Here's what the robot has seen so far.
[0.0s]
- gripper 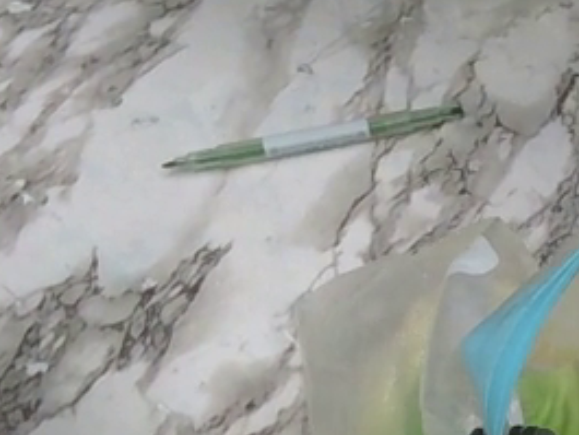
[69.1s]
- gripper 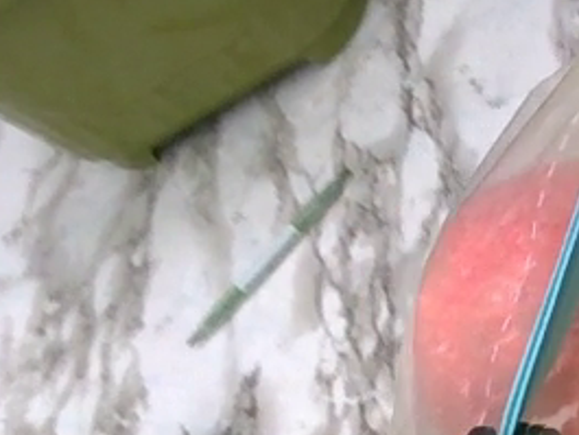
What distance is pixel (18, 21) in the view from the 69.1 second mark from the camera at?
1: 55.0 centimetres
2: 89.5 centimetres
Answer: 1
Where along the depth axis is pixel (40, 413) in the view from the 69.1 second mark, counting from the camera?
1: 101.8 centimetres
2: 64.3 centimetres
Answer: 2
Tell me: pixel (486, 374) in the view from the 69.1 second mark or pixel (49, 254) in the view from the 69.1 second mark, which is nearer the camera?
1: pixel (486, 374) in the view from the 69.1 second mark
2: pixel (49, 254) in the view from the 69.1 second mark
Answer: 1
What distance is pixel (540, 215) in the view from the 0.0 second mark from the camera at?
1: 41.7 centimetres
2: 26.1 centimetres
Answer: 1
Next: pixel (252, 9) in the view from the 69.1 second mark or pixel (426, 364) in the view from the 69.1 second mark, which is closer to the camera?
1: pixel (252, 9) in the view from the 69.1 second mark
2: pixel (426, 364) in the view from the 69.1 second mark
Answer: 2
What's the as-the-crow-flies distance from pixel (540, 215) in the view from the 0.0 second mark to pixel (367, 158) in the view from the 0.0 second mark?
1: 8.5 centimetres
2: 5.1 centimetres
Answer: 1
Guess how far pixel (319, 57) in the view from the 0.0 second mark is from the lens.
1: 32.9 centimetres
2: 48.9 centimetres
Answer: 2
